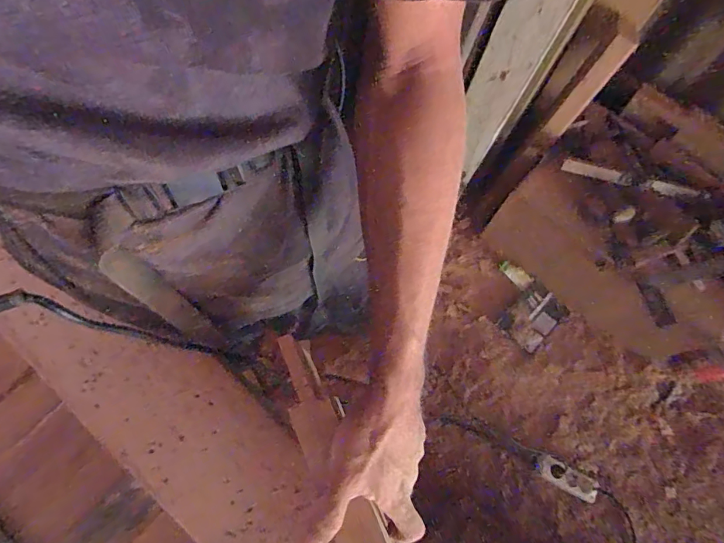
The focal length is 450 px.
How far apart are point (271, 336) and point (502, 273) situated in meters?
0.994

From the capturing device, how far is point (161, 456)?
0.475 m

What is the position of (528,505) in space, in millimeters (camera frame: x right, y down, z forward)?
(422, 592, 1131)

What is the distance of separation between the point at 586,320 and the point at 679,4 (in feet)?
2.657

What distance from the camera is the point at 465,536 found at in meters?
1.084

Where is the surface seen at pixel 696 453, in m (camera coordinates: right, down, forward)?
(0.916, 0.497, 1.224)

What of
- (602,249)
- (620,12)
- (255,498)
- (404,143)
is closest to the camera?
(404,143)

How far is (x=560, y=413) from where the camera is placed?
1.251 metres

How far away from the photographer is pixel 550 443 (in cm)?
122.0

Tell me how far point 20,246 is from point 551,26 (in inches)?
35.90

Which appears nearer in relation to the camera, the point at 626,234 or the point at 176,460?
the point at 176,460

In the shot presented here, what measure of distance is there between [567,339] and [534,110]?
64.9 cm

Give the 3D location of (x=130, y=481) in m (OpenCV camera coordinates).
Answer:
(-0.513, 0.465, 0.990)

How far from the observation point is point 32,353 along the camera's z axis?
50.5cm

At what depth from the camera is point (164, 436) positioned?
1.577 ft

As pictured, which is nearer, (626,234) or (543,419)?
(626,234)

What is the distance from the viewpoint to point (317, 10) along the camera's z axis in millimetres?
225

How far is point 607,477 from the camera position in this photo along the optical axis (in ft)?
3.935

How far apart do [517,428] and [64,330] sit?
3.643ft

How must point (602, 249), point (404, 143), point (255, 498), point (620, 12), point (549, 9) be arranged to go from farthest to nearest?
1. point (602, 249)
2. point (620, 12)
3. point (549, 9)
4. point (255, 498)
5. point (404, 143)

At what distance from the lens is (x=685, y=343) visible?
1.169 m

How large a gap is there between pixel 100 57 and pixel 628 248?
1.214 m

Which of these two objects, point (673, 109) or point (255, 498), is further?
point (673, 109)
